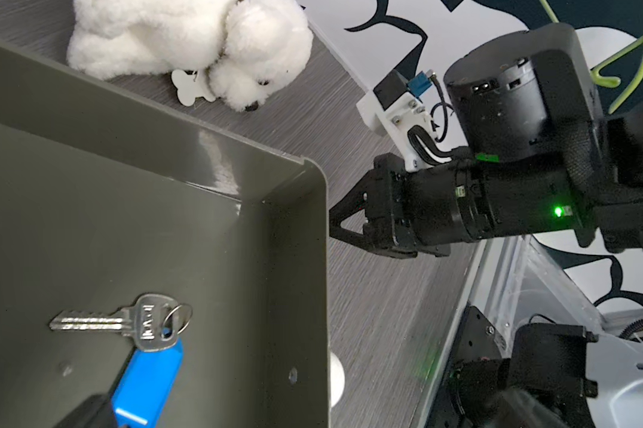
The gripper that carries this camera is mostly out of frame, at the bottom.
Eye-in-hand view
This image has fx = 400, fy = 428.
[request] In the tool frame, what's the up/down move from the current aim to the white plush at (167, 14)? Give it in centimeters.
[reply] up 6.0
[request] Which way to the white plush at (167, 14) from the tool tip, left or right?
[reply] left
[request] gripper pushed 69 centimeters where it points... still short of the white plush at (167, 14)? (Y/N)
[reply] N
